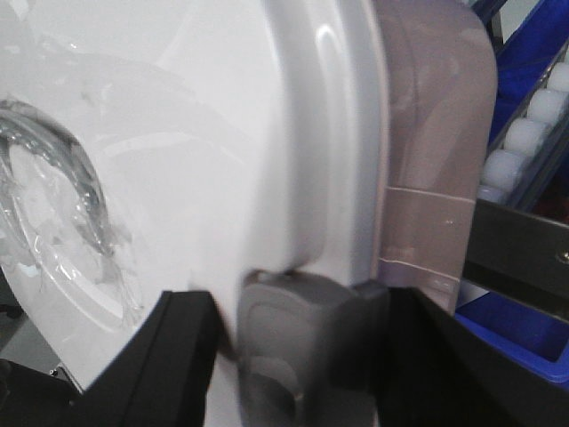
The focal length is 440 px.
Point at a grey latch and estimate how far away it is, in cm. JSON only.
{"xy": [308, 333], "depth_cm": 8.1}
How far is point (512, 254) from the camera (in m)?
0.264
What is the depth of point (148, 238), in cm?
12.6
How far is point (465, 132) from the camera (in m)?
0.100
